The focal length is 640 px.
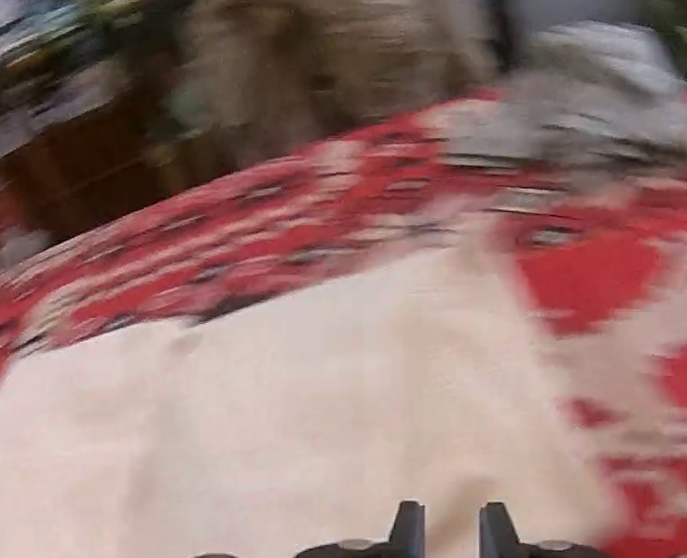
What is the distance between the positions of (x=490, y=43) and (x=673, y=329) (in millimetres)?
1527

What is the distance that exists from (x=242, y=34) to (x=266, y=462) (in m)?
1.11

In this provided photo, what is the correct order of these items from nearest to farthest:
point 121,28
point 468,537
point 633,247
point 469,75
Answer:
point 468,537 → point 633,247 → point 469,75 → point 121,28

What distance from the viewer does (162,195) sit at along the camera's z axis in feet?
6.26

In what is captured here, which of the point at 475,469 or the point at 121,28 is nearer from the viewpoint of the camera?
the point at 475,469

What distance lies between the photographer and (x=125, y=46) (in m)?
1.74

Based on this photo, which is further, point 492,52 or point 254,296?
point 492,52

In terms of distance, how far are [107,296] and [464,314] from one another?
1.023 ft

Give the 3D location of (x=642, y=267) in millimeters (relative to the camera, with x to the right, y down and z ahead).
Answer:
(138, -8, 275)

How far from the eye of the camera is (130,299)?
1.476 ft

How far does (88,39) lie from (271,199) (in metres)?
1.52

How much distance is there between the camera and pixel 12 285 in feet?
1.97

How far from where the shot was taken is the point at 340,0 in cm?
105.1

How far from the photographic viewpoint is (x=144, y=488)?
0.808 ft

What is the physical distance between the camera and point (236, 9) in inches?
45.31

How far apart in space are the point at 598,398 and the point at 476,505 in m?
0.07

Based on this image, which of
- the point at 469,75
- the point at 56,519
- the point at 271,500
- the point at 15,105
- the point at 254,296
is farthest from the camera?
the point at 15,105

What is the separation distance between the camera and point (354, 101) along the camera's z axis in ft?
3.91

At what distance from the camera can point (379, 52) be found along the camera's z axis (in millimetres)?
1082

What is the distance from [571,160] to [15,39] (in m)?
1.94

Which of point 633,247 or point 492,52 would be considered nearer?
point 633,247

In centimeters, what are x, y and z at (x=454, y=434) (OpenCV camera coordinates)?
(3.7, 5.3, 21.1)

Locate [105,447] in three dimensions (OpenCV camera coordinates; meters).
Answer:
(-0.114, 0.075, 0.278)
